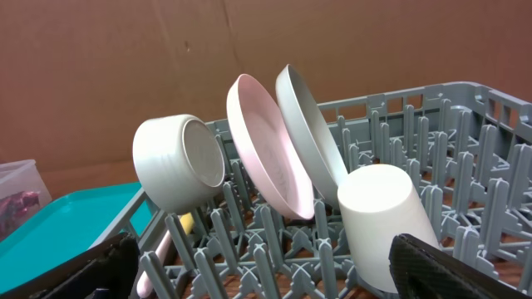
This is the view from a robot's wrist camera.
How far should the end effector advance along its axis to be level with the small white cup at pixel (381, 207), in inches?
The small white cup at pixel (381, 207) is 3.3 in ahead.

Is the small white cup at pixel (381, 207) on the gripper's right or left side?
I'd say right.

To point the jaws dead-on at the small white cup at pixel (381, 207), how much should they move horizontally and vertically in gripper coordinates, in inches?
To line the gripper up with the small white cup at pixel (381, 207) in its own frame, it should move 3.3 in right and 1.8 in down.

